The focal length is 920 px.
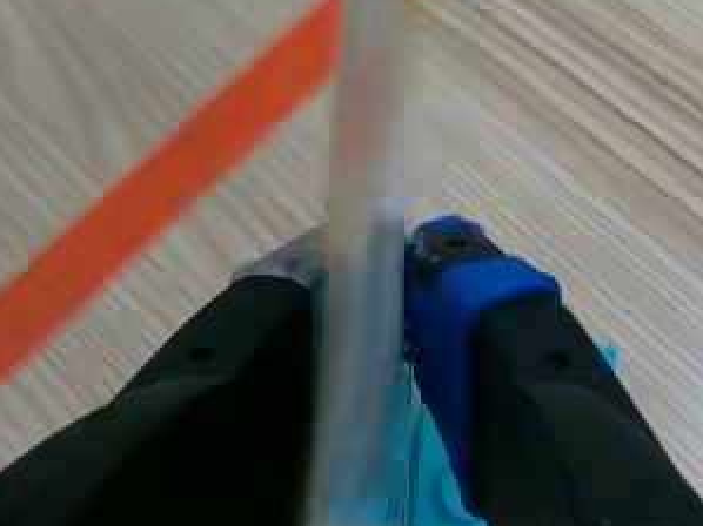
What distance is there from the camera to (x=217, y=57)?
0.838 ft

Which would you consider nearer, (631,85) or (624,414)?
(624,414)

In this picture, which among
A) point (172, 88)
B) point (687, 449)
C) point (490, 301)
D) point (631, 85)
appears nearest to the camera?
point (490, 301)

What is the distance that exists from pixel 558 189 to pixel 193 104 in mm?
100

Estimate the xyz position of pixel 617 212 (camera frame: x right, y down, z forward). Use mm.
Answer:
(63, -12, 214)

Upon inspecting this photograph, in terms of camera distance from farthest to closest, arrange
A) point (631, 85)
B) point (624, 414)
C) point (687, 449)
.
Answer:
point (631, 85) > point (687, 449) > point (624, 414)

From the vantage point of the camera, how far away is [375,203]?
22.7 centimetres

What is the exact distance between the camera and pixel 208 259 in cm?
23.6

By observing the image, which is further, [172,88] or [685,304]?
[172,88]

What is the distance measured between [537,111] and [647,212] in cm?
3.9

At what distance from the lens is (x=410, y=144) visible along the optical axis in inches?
9.14

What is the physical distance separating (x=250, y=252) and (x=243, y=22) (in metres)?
0.07

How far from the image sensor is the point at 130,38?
0.26 m

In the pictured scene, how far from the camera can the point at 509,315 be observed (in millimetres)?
104

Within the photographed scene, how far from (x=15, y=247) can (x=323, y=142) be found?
83mm

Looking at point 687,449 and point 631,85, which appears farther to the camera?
point 631,85

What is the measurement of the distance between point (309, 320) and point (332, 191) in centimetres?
11.6

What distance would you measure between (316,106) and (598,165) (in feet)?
0.25

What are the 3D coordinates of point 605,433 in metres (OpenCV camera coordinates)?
(0.022, 0.015, 0.078)

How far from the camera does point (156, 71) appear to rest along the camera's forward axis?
258 mm

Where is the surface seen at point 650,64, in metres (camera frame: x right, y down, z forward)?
(0.076, -0.051, 0.224)

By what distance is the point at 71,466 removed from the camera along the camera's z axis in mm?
79

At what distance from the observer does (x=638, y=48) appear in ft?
0.74
